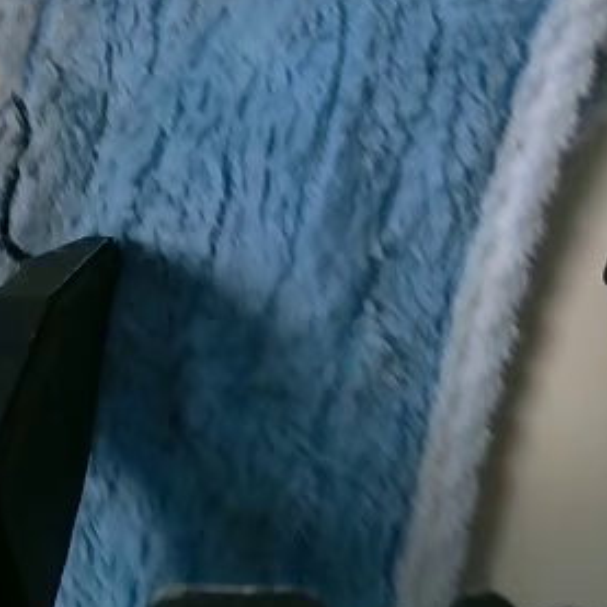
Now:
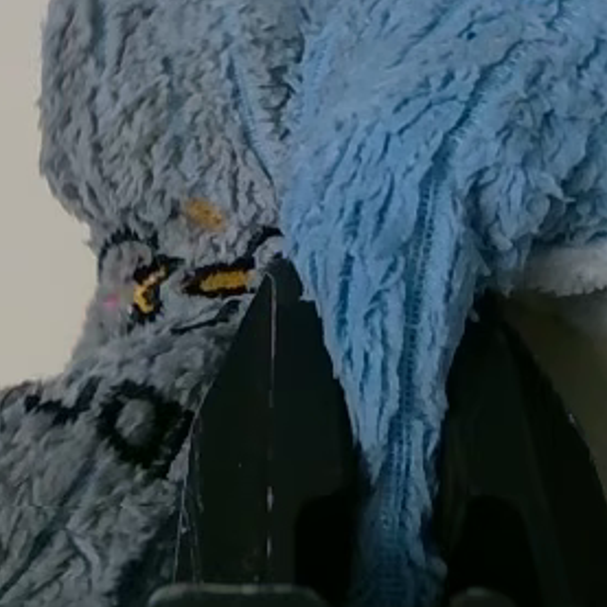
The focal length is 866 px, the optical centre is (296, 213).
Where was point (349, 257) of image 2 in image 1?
moved
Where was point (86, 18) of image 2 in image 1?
moved
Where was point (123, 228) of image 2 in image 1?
moved
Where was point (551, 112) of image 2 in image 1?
moved
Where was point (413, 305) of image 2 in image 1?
moved
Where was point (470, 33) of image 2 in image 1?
moved
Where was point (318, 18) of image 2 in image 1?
moved
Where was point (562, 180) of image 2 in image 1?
moved
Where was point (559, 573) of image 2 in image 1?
on the gripper
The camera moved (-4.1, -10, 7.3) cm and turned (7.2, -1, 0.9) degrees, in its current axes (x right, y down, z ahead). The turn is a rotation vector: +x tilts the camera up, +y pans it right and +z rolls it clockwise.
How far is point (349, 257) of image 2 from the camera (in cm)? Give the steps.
Match in image 1: it moved, so can't triangulate
Estimated depth ≈ 9.6 cm
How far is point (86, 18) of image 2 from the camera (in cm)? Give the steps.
Match in image 1: it moved, so can't triangulate
Estimated depth ≈ 14.1 cm
